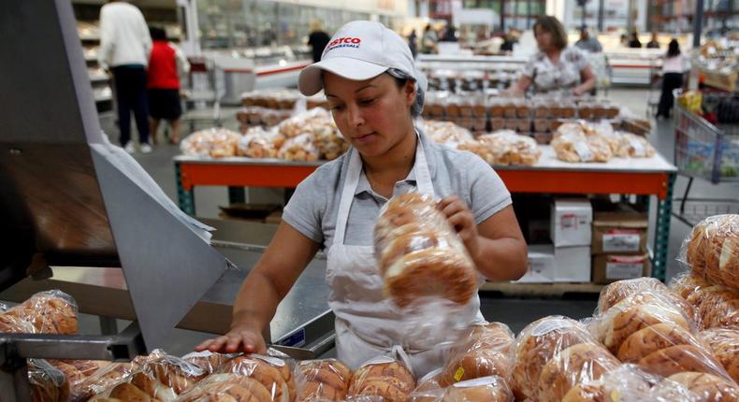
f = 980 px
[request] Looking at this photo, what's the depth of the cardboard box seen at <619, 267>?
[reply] Roughly 4.11 meters.
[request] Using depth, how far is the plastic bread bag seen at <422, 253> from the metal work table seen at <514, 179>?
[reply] Roughly 2.16 meters.
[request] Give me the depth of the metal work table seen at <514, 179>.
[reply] Roughly 3.99 meters.
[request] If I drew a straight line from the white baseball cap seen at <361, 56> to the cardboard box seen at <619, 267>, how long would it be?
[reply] Roughly 2.26 meters.
